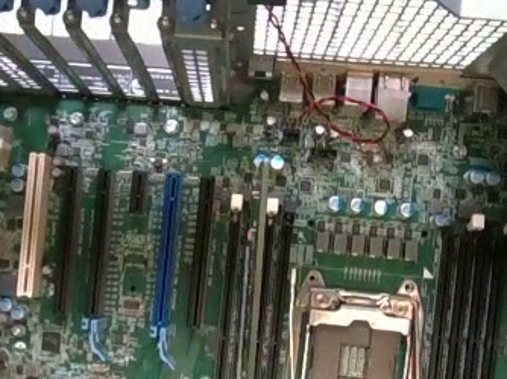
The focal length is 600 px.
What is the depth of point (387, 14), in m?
0.24
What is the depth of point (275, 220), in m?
0.35
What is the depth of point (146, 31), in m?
0.25
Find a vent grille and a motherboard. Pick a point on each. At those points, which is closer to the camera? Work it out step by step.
Vent grille: pixel (339, 25), depth: about 26.1 cm
Motherboard: pixel (242, 270), depth: about 35.5 cm
Comparison: 26.1 < 35.5
Closer to the camera: vent grille
